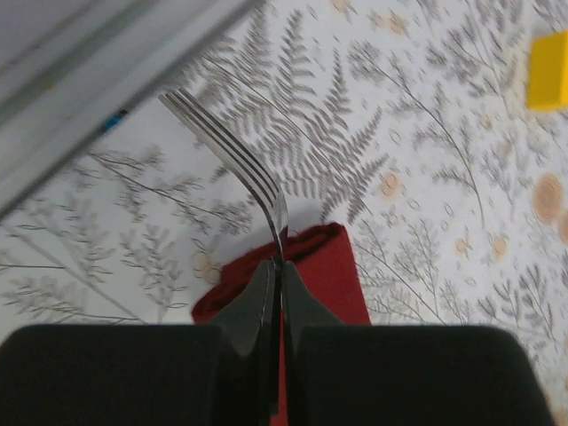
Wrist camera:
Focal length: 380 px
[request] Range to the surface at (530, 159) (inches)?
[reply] 11.5 inches
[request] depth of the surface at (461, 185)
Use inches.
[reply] 10.3 inches
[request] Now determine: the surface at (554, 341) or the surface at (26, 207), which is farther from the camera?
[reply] The surface at (554, 341)
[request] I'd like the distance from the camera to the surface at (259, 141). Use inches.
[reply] 7.8 inches
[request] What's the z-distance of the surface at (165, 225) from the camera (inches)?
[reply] 7.1 inches
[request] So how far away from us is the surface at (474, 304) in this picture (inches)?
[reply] 10.8 inches
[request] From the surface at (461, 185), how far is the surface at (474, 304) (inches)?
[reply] 3.5 inches
